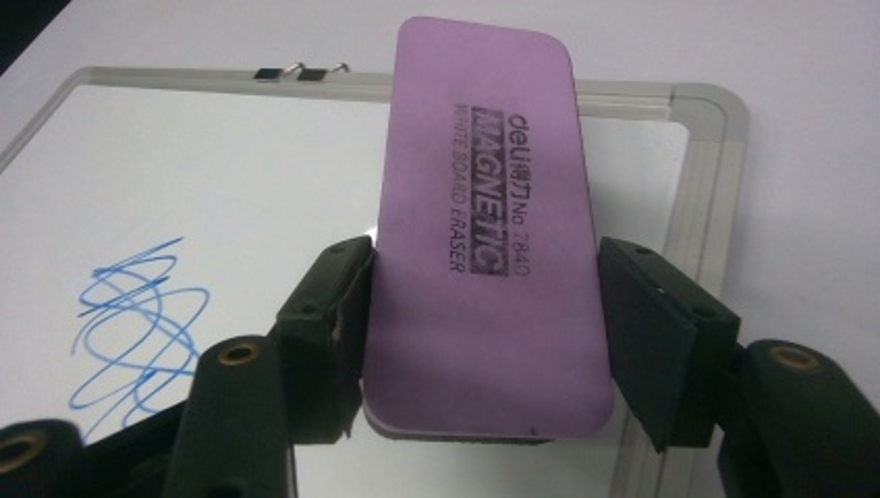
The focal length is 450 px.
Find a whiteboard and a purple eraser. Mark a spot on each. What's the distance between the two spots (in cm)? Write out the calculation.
Whiteboard: pixel (181, 194), depth ≈ 23.6 cm
Purple eraser: pixel (486, 357), depth ≈ 8.7 cm
Gap in the image plane ≈ 15.3 cm
Depth gap = 23.6 − 8.7 = 14.9 cm
Straight-line distance = √(gap in the image plane² + depth gap²) = √(15.3² + 14.9²) = 21.4 cm
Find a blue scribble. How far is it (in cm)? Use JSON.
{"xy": [133, 337], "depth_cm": 20.0}
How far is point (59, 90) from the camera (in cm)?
34.5
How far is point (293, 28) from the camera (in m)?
0.30
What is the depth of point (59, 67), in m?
0.40
